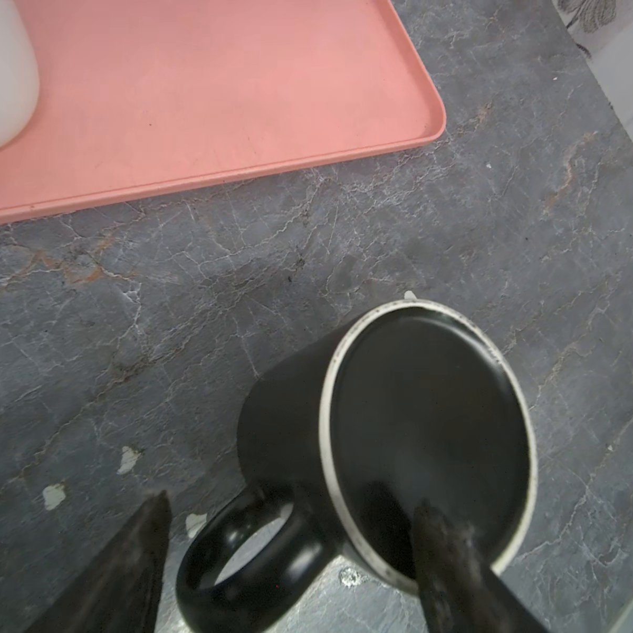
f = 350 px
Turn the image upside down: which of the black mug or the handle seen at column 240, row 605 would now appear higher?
the handle
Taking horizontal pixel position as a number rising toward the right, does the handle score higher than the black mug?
no
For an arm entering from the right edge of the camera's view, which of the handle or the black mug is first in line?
the black mug
